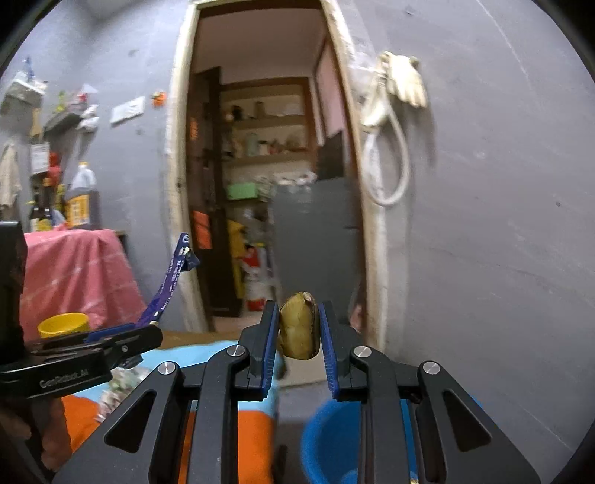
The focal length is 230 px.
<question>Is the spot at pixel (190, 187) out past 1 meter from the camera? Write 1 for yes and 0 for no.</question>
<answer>0</answer>
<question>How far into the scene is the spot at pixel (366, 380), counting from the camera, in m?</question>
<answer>The spot at pixel (366, 380) sits about 0.065 meters away.</answer>
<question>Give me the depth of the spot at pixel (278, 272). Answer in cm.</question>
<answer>Estimated at 118.2 centimeters.</answer>
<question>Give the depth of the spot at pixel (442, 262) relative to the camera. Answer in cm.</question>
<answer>About 59.7 centimeters from the camera.</answer>
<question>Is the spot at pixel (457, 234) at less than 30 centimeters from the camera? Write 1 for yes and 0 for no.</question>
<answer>0</answer>
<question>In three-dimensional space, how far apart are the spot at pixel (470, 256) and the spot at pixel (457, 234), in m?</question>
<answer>approx 0.078 meters</answer>
